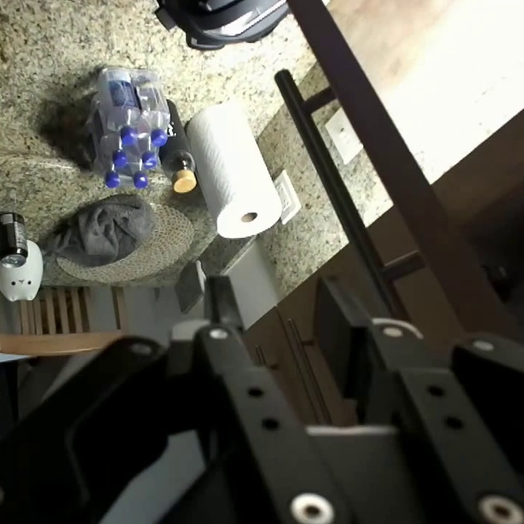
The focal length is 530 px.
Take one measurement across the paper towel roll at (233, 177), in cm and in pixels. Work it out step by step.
Physical size ≈ 31.2 cm
Edges: (206, 108), (255, 233)
Apparent size = √((255 − 206)² + (233 − 108)²) = 134 px
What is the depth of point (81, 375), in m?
0.111
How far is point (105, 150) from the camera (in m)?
1.064
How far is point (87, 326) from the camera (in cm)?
180.8
